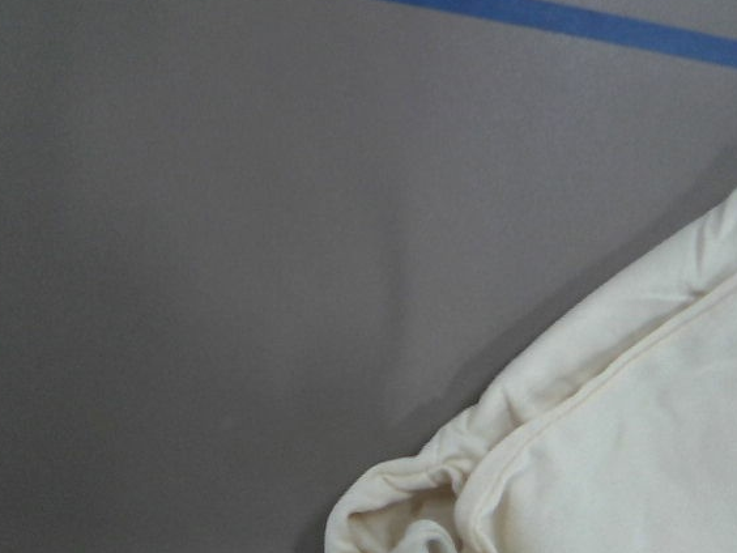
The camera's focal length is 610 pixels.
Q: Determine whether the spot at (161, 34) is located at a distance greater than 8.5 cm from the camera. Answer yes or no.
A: Yes.
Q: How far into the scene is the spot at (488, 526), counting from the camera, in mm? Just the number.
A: 163
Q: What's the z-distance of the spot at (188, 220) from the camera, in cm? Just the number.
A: 17.4
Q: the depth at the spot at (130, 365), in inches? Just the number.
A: 6.6
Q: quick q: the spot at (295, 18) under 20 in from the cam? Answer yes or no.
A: Yes.
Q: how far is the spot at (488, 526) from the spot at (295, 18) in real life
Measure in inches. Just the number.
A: 6.2
